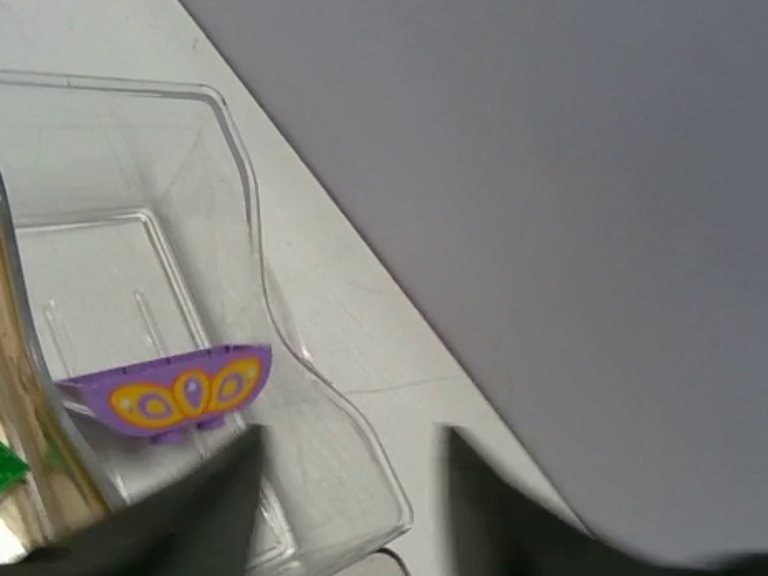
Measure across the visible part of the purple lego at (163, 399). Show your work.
Actual size: about 6.3 cm
Edges: (91, 415), (266, 378)
Size in pixels = sqrt((266 - 91)^2 + (415 - 378)^2) = 179 px
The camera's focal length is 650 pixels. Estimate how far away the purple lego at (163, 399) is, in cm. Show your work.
Distance = focal length * actual size / size in pixels = 650 * 6.3 / 179 = 22.9 cm
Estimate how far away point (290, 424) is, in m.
0.256
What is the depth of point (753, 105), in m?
0.187
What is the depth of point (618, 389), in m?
0.267
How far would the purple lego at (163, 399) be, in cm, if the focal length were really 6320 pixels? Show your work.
Distance = focal length * actual size / size in pixels = 6320 * 6.3 / 179 = 222.4 cm
